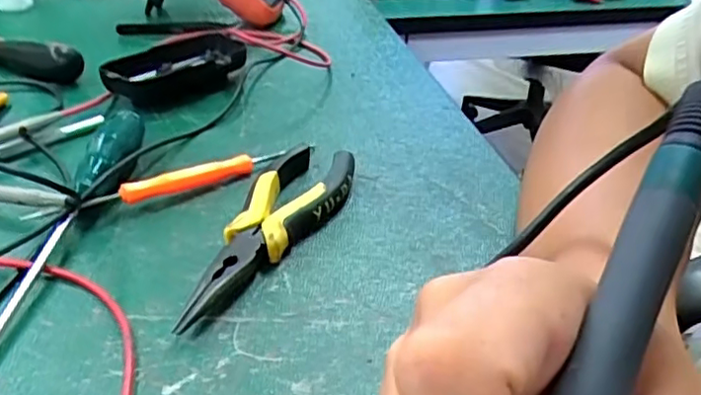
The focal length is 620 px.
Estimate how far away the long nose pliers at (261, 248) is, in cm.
31.9
